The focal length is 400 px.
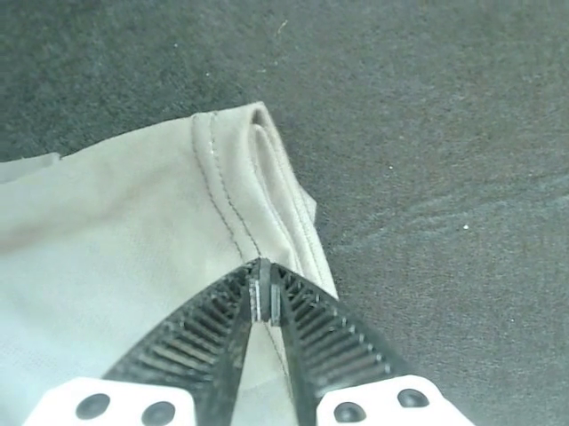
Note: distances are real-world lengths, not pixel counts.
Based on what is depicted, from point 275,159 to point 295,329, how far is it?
6.2 centimetres

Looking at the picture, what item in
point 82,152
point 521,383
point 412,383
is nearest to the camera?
point 412,383

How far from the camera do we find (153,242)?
0.148m

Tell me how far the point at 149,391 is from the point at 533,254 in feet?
0.536

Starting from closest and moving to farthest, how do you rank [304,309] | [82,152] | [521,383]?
[304,309] < [82,152] < [521,383]

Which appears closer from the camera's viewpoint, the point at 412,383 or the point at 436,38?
the point at 412,383

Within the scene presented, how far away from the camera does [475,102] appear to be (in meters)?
0.152

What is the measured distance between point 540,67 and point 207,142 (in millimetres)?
124

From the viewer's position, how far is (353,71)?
149mm

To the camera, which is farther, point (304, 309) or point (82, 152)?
point (82, 152)

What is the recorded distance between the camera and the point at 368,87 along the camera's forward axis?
0.151 meters

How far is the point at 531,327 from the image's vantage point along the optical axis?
18.3cm

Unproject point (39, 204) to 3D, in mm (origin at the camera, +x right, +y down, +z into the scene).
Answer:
(-85, -1, 143)

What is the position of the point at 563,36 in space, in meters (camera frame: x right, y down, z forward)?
(0.103, -0.062, 0.146)

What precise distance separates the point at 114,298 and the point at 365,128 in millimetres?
116

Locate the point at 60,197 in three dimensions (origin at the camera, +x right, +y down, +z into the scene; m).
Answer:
(-0.077, -0.004, 0.142)

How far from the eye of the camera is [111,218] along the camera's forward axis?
0.146 meters

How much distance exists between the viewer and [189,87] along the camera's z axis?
5.96 inches

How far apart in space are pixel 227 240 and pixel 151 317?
0.144ft

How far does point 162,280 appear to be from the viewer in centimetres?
15.1

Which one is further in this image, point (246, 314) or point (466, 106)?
point (466, 106)

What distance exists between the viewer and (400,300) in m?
0.178

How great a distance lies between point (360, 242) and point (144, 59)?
11.1 cm
